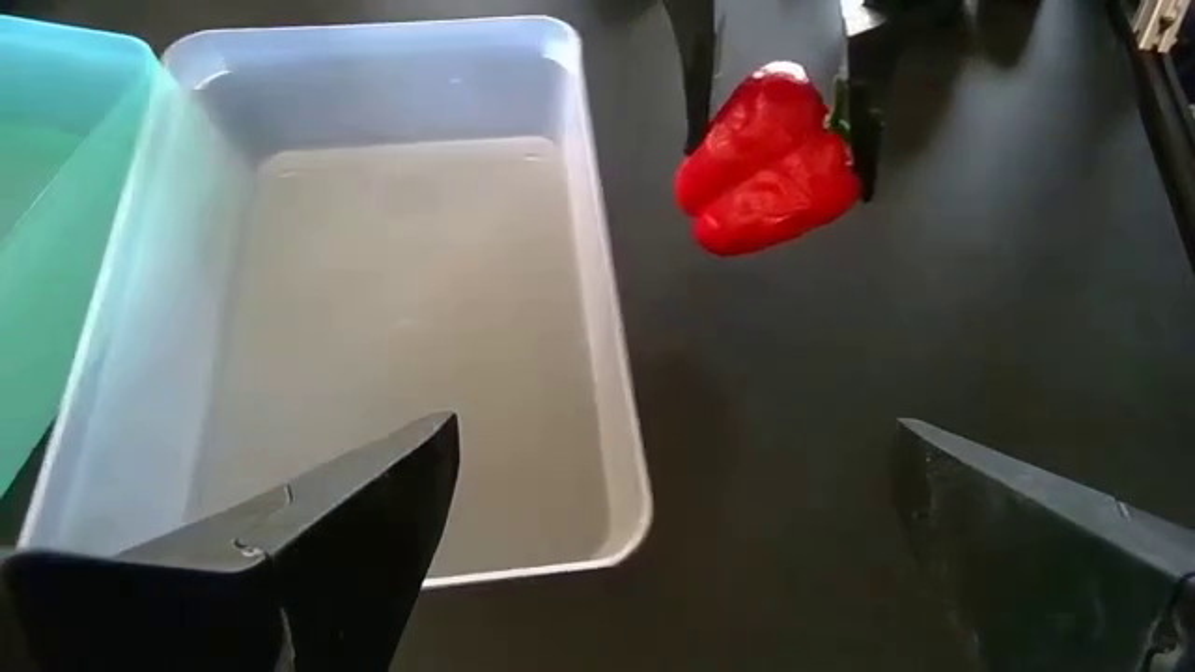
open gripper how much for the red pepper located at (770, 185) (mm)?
65 mm

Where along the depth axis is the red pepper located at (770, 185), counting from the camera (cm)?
23.0 cm

